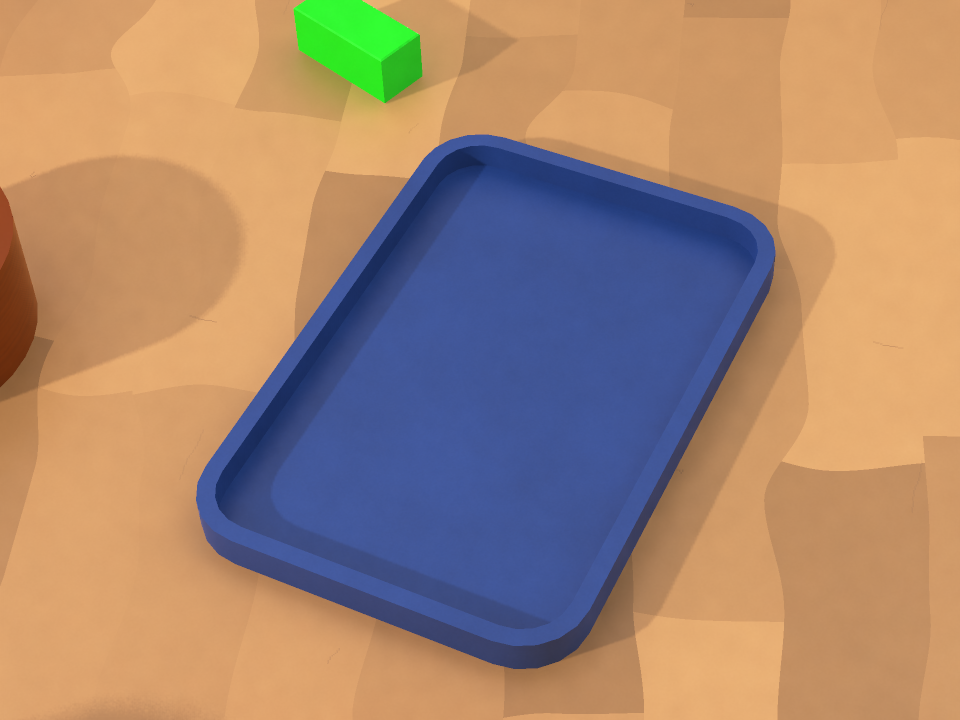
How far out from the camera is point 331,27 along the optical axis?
0.891m

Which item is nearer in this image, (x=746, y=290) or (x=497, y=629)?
(x=497, y=629)

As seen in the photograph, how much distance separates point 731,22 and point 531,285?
18.4cm

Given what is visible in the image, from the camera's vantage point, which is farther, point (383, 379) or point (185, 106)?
point (185, 106)

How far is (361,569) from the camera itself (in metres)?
0.730

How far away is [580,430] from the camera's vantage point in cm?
76.8

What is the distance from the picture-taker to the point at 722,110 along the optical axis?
0.884 metres

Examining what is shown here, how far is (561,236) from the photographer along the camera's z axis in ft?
2.736

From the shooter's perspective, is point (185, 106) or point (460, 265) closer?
point (460, 265)

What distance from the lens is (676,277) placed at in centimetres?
81.7

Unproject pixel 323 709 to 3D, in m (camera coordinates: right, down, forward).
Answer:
(-0.052, 0.117, 0.697)

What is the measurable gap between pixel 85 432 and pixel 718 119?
11.72 inches

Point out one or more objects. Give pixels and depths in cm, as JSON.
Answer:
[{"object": "block", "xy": [360, 45], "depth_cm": 88.3}]

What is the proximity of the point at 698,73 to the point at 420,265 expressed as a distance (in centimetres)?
16.4

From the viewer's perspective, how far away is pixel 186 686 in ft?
2.311

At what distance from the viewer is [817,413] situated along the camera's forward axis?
0.773 metres

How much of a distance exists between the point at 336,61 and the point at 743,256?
20.4cm

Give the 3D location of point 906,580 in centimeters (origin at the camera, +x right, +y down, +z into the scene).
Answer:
(14.8, 7.7, 72.3)
